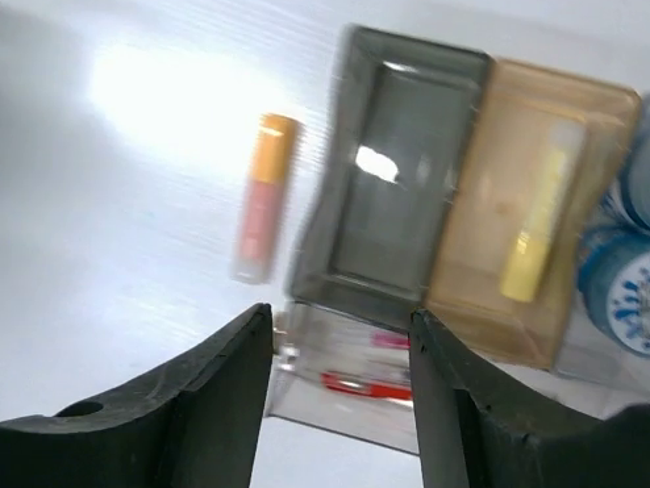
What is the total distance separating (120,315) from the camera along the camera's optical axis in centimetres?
40.4

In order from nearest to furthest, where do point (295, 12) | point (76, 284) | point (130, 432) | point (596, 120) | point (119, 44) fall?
point (130, 432) → point (596, 120) → point (295, 12) → point (119, 44) → point (76, 284)

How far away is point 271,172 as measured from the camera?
13.70 inches

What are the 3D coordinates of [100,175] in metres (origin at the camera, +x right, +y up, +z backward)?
(-0.164, 0.050, -0.388)

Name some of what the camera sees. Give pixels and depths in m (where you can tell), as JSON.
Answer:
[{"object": "orange highlighter", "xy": [261, 196], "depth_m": 0.354}, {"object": "yellow highlighter", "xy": [536, 234], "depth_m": 0.321}, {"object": "clear tinted box", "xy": [319, 247]}]

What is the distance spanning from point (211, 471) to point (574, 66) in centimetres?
32.7

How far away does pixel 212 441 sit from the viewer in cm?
9.3

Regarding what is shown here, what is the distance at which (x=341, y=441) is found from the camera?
388mm

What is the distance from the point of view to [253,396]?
127 millimetres

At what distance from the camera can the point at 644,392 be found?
33.9cm

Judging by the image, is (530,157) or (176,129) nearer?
(530,157)

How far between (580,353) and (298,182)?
228 millimetres

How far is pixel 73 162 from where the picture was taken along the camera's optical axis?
1.281 feet

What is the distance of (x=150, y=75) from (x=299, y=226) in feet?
0.49

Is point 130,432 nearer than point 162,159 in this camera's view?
Yes

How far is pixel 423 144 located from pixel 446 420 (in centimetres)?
27.8

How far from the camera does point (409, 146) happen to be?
13.49 inches

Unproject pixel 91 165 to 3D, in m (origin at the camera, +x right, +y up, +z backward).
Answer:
(-0.170, 0.058, -0.388)
